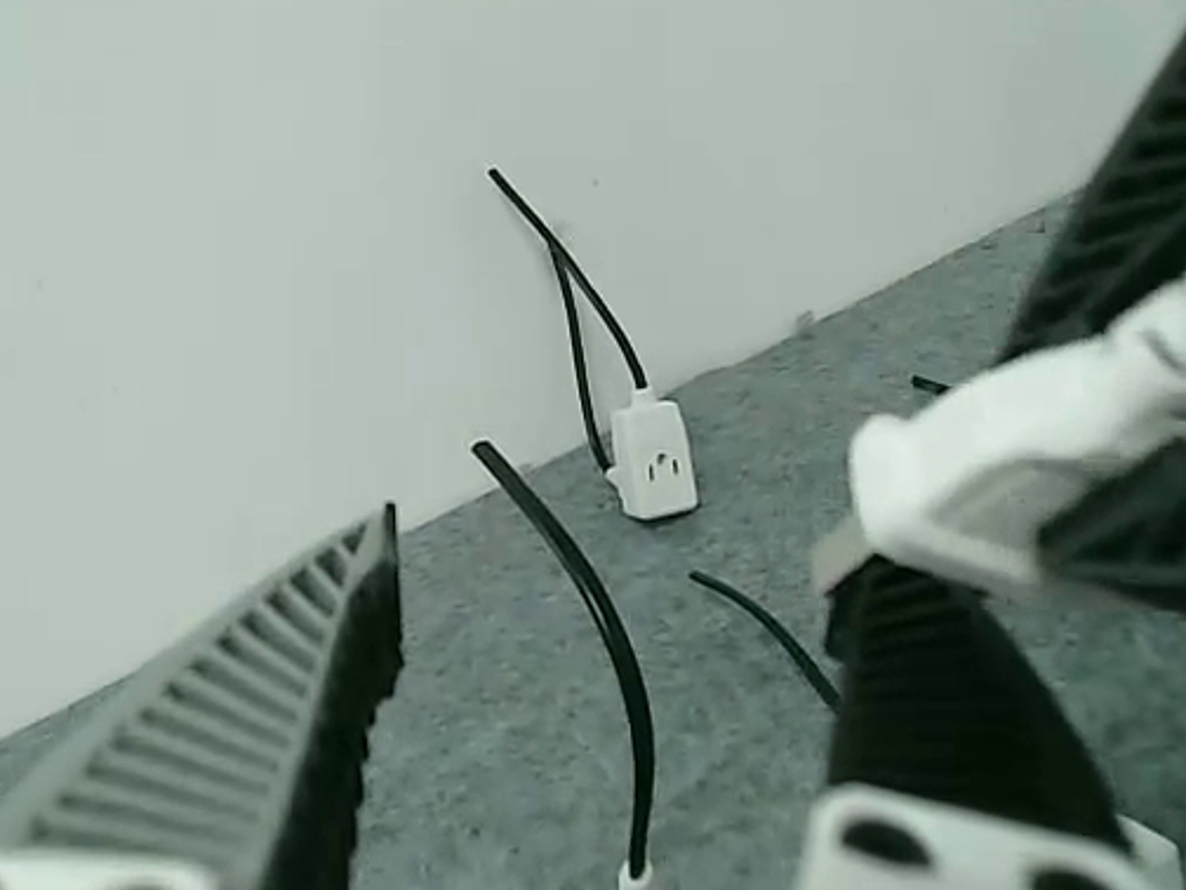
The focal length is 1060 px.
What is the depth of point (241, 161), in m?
0.470
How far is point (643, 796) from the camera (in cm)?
24.1
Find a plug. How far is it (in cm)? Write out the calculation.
Location: (650, 474)
Opposite edges: (636, 392), (659, 517)
Size in the image = √((659 − 636)² + (517 − 392)²) = 127 px
Actual size ≈ 5.8 cm
Depth = focal length × actual size / size in the image = 1060 × 5.8 / 127 = 48.4 cm
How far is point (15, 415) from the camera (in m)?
0.458
